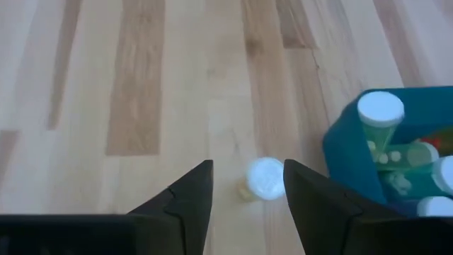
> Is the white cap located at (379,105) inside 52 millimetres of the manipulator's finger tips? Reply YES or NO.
NO
